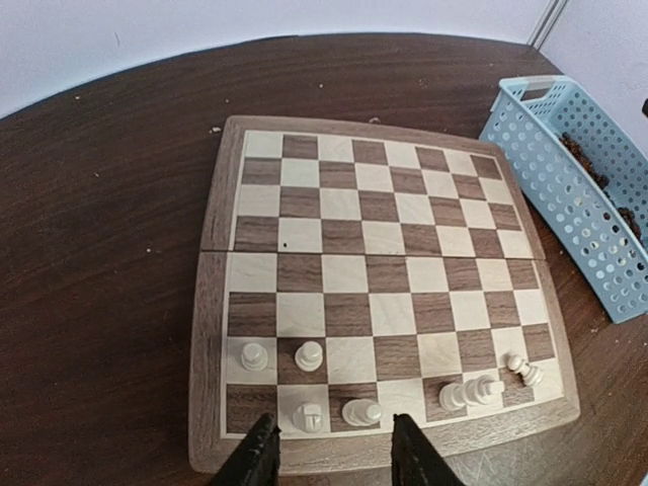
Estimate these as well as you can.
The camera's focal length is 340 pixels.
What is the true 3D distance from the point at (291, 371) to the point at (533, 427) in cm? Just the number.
18.1
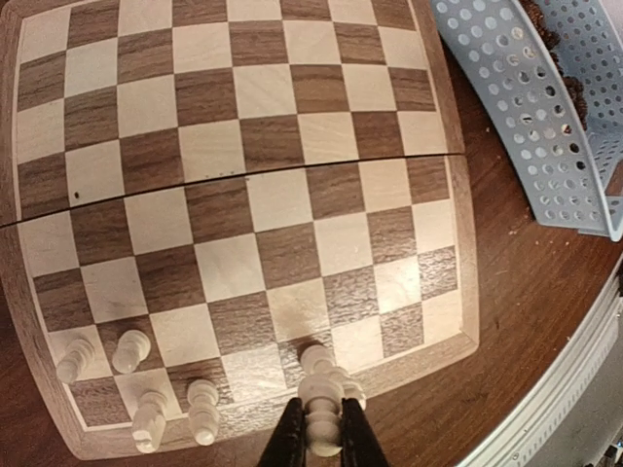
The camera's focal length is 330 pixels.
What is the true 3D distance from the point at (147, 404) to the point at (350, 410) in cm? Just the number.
11.6
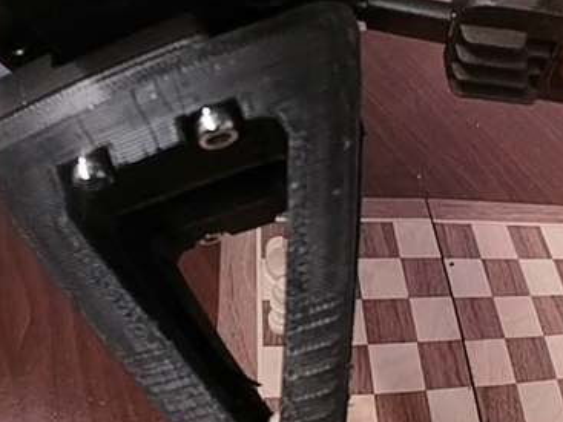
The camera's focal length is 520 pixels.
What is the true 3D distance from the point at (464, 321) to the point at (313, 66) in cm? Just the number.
26.5
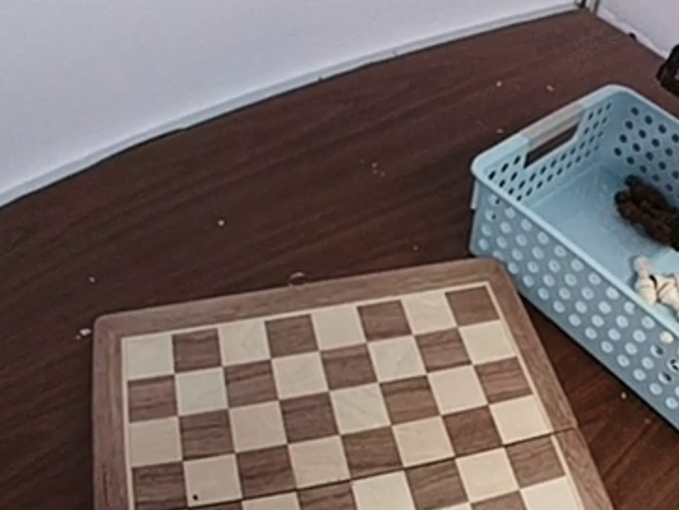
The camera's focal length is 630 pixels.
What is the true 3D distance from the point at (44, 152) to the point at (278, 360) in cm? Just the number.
32.5
